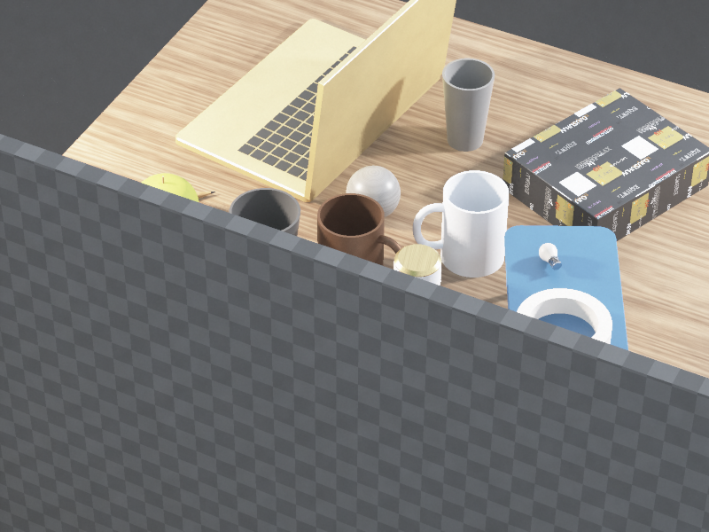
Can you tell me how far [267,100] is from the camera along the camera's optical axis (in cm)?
287.1

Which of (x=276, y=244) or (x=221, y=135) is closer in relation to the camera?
(x=276, y=244)

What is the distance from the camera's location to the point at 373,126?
110.14 inches

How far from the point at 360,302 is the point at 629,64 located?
2.100m

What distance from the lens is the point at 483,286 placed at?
263.2 centimetres

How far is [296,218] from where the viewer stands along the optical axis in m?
2.559

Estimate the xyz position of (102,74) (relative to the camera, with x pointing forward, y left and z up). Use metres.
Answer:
(3.952, 0.451, 0.344)

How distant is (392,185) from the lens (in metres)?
2.682

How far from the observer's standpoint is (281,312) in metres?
2.038

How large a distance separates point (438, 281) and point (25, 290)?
1.658 feet

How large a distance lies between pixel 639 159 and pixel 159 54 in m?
0.678

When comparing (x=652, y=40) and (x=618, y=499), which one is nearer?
(x=618, y=499)

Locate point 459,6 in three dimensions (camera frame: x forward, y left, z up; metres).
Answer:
(4.107, -0.195, 0.482)

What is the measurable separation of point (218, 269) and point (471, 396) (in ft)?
0.863

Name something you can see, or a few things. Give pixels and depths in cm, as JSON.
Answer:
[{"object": "box", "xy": [607, 167], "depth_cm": 270.3}, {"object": "bulb", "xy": [549, 255], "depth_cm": 251.2}]

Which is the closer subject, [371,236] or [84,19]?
[371,236]

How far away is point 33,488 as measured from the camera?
7.933ft

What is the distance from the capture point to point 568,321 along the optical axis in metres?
2.457
